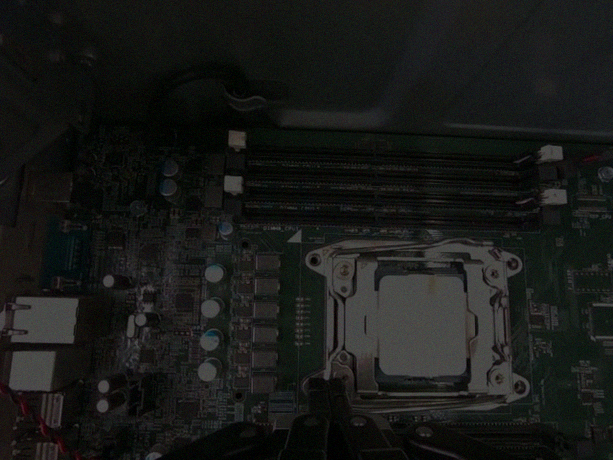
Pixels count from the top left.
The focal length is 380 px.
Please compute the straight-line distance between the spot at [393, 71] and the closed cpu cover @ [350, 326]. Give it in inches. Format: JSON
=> {"estimate_in": 4}
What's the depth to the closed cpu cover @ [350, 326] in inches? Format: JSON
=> {"estimate_in": 7}
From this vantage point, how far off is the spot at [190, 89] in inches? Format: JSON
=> {"estimate_in": 6}
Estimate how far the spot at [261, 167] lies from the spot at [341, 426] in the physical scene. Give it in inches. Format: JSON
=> {"estimate_in": 5}
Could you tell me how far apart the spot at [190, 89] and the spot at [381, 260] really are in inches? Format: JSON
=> {"estimate_in": 4}
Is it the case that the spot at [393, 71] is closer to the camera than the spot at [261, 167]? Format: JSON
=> {"estimate": true}
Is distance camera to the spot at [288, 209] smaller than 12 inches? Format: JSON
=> {"estimate": true}
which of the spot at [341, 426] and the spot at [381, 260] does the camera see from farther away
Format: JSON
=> {"estimate": "spot at [381, 260]"}
